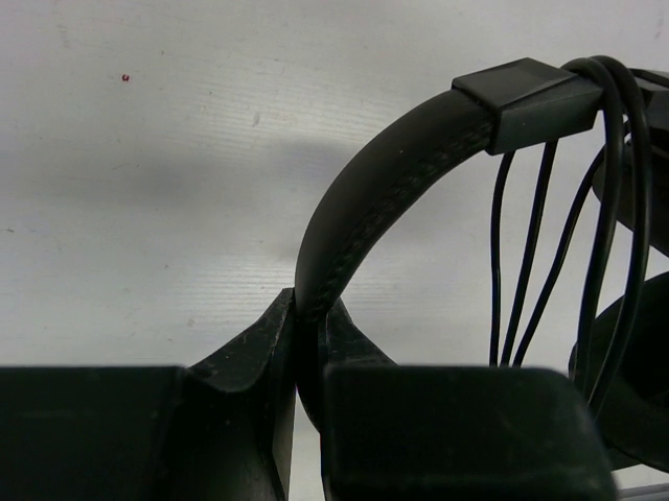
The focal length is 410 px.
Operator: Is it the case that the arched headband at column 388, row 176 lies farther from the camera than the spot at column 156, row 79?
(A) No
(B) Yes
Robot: A
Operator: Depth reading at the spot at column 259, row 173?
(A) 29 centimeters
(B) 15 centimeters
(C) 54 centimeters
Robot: A
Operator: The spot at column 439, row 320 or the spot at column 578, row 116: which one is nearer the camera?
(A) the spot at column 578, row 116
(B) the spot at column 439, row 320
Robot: A
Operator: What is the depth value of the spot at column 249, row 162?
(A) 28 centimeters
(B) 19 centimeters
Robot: A
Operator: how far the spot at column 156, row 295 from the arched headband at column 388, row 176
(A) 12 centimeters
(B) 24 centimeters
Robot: B
